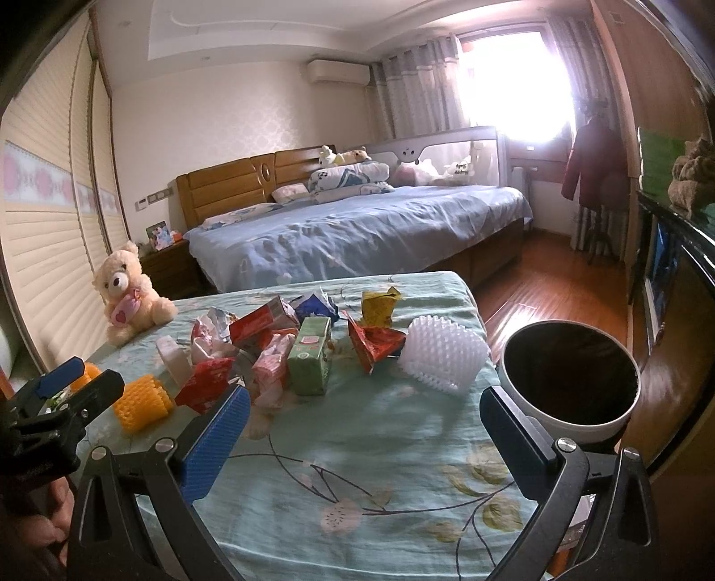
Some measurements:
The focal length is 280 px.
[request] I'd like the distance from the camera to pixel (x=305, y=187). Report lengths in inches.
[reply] Somewhere near 95.9 in.
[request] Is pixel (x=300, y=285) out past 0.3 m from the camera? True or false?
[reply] True.
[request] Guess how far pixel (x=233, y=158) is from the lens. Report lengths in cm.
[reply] I'd estimate 206.3 cm.
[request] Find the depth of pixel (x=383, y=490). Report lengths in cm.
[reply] It's 16.3 cm away.
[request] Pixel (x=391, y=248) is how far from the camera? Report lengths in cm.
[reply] I'd estimate 82.5 cm.
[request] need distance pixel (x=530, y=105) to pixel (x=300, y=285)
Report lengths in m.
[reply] That's roughly 2.598 m.
